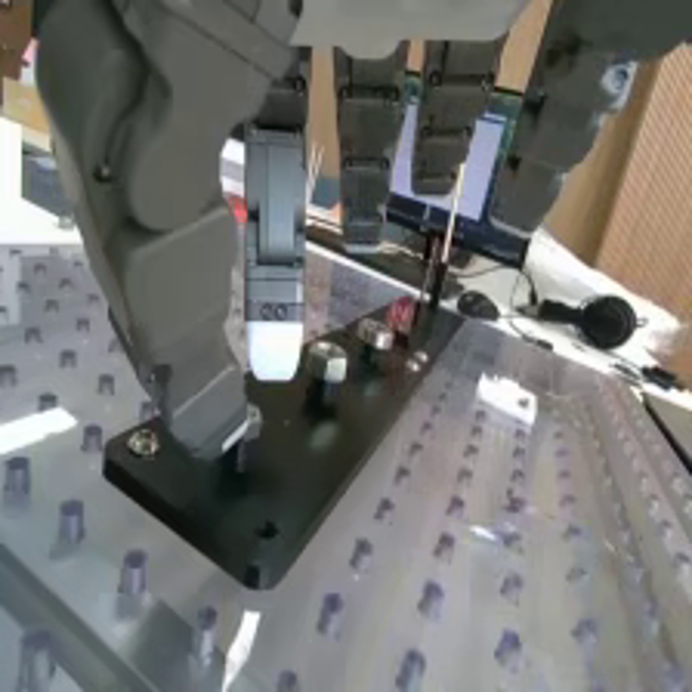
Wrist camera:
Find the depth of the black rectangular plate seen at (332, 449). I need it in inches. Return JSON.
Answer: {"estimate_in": 6.8}
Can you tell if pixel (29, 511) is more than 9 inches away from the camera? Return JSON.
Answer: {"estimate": false}
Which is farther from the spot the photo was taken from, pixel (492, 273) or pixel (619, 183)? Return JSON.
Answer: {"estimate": "pixel (619, 183)"}
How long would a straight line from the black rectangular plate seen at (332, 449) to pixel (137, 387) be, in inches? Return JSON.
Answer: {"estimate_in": 3.5}
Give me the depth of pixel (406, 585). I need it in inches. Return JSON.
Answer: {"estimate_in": 5.3}
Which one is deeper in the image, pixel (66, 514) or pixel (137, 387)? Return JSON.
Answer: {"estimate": "pixel (137, 387)"}
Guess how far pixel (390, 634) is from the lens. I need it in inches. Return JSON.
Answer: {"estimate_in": 4.6}
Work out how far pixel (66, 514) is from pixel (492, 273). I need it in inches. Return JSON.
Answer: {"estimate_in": 49.8}
